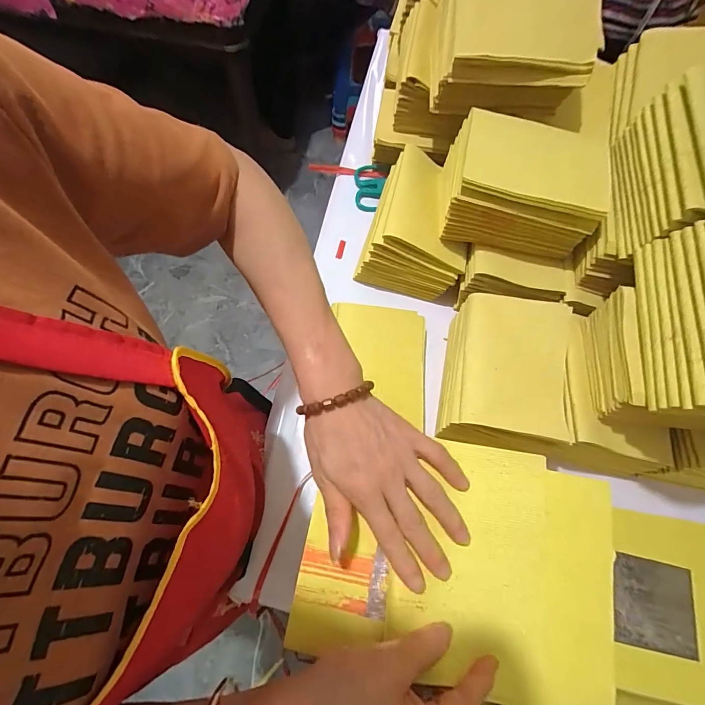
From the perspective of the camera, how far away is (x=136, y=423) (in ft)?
0.63

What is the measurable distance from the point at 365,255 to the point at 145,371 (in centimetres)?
34.8

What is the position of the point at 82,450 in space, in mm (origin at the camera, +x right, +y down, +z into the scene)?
(-119, 43, 168)

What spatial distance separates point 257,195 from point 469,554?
1.060ft

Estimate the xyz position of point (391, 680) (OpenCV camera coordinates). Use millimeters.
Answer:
(23, 194, 225)

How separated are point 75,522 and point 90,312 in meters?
0.10

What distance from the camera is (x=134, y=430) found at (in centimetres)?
19.0

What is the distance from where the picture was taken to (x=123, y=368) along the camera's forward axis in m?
0.19

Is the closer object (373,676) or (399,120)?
(373,676)

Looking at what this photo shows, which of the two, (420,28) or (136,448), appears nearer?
(136,448)

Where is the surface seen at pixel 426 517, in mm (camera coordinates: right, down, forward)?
(54, 121, 279)

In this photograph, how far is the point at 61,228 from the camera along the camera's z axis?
0.19 metres

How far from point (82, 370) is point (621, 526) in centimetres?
53.7

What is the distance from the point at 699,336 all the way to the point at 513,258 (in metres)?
0.22

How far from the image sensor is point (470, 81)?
444mm

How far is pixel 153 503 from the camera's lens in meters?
0.20

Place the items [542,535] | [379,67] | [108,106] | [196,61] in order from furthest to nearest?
[196,61] → [379,67] → [542,535] → [108,106]

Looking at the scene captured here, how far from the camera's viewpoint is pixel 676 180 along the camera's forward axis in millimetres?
358

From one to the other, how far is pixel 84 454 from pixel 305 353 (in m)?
0.15

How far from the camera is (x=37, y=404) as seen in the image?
15.4 cm

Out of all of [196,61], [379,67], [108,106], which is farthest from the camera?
[196,61]

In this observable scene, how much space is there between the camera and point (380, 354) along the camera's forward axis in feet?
1.79
